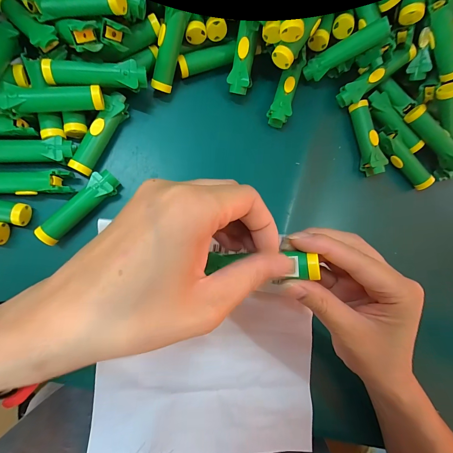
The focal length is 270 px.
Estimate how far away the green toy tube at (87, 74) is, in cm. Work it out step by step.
Edges: (42, 74), (146, 75)
Real span ≈ 9.0 cm
Span in the image = √((146 − 42)² + (75 − 74)²) = 104 px
Distance = focal length × real span ÷ span in the image = 270 × 9.0 ÷ 104 = 23.4 cm
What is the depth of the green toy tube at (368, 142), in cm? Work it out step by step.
Edges: (353, 104), (377, 174)
Real span ≈ 8.2 cm
Span in the image = √((377 − 353)² + (174 − 104)²) = 74 px
Distance = focal length × real span ÷ span in the image = 270 × 8.2 ÷ 74 = 29.9 cm
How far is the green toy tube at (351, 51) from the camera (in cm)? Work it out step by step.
Edges: (303, 75), (390, 26)
Real span ≈ 9.8 cm
Span in the image = √((390 − 303)² + (75 − 26)²) = 100 px
Distance = focal length × real span ÷ span in the image = 270 × 9.8 ÷ 100 = 26.5 cm
